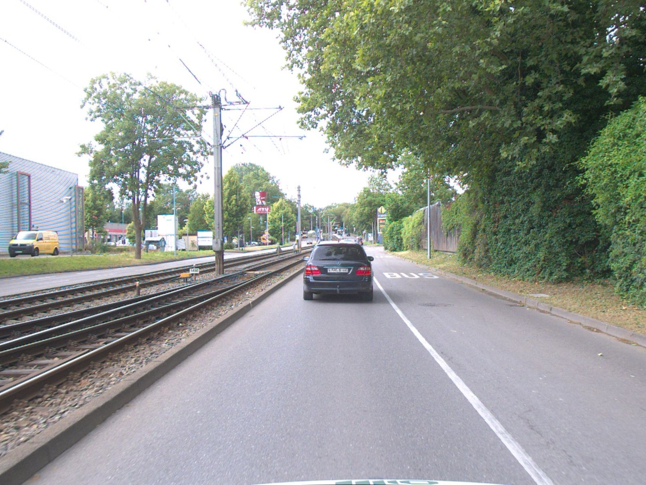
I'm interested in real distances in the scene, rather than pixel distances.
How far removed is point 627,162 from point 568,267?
6.81 metres

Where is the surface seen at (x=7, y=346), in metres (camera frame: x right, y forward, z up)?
(-4.15, 8.79, -1.30)

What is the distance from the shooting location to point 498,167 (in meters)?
24.5

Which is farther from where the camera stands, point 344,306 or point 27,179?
point 27,179

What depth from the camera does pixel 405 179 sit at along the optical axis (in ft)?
227

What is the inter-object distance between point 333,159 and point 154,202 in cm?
3108

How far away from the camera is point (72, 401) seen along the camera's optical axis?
19.9 feet

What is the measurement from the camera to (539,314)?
13.5m

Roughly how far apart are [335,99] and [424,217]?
31812 millimetres

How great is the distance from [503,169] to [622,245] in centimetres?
938

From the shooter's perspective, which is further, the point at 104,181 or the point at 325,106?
the point at 104,181

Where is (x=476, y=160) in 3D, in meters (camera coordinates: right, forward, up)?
(6.52, 27.39, 3.31)

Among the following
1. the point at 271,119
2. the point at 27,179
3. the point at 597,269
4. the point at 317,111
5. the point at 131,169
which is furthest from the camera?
the point at 27,179

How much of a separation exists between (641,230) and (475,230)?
16764 mm

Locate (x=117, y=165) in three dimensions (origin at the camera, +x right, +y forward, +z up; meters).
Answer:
(-15.36, 49.51, 5.53)

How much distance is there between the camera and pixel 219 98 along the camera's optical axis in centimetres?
2916

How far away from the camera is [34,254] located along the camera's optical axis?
4949cm

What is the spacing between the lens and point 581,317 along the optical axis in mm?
12283

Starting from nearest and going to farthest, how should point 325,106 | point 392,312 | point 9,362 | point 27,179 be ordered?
point 9,362 → point 392,312 → point 325,106 → point 27,179

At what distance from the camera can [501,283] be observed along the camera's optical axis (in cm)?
2020

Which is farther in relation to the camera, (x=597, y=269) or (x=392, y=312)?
(x=597, y=269)

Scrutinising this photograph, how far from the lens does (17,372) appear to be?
25.6 ft

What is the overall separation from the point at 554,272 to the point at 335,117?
8119 mm
